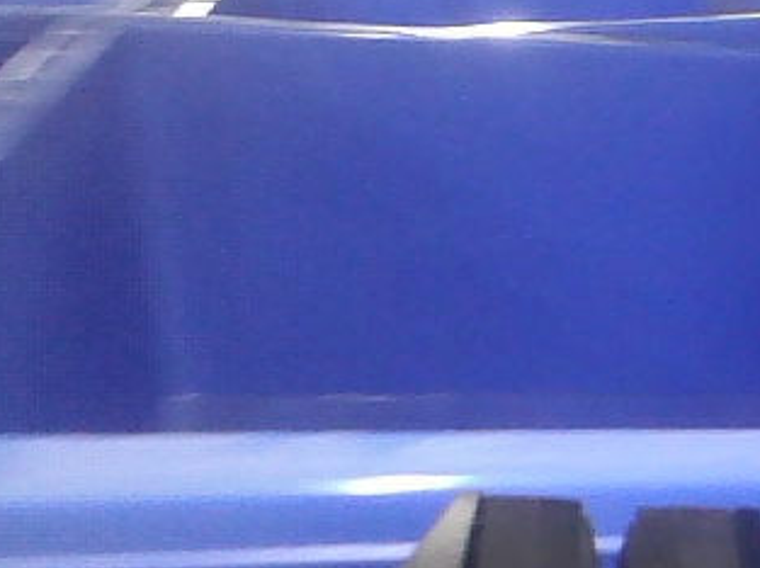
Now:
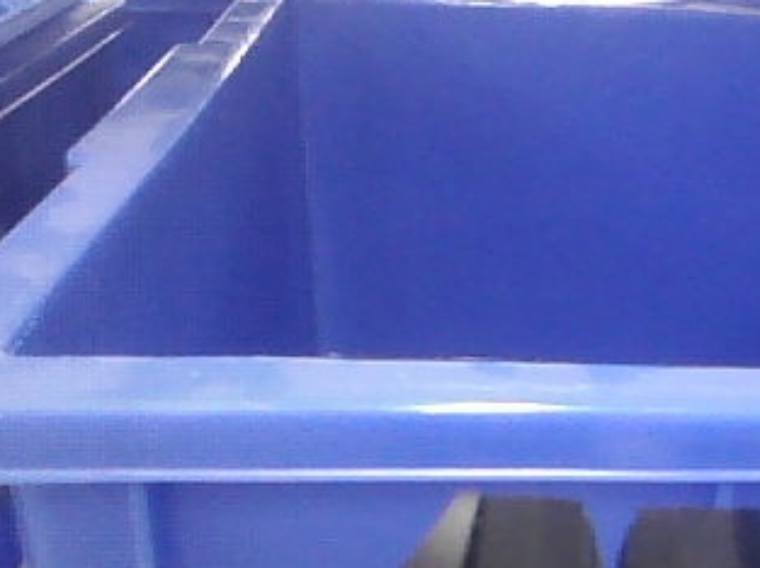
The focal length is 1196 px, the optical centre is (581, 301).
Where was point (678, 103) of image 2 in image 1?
[534, 135]
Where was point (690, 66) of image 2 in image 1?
[545, 98]
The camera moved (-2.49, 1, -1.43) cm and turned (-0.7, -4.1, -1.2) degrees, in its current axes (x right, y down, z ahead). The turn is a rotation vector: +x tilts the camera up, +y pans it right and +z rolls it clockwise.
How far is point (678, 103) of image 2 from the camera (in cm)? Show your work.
Match in image 1: (534, 135)
Lens distortion: small
Corrected for the turn = (534, 135) rotated by (0.7, 4.1, 1.2) degrees = (623, 120)
Disparity in x = 623 - 678 = -55 px
Pixels from centre = 623 - 581 = 42 px
Depth = (focal length * move right - pixels from centre * move ahead) / disparity = (1196 * (-2.49) - 42 * (-1.43)) / (-55) = (-2978.04 - (-60.06)) / (-55) = -2917.98 / (-55) = 53.1 cm
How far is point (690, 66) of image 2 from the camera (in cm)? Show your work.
Match in image 1: (545, 98)
Lens distortion: small
Corrected for the turn = (545, 98) rotated by (0.7, 4.1, 1.2) degrees = (635, 83)
Disparity in x = 635 - 690 = -55 px
Pixels from centre = 635 - 581 = 54 px
Depth = (focal length * move right - pixels from centre * move ahead) / disparity = (1196 * (-2.49) - 54 * (-1.43)) / (-55) = (-2978.04 - (-77.22)) / (-55) = -2900.82 / (-55) = 52.7 cm
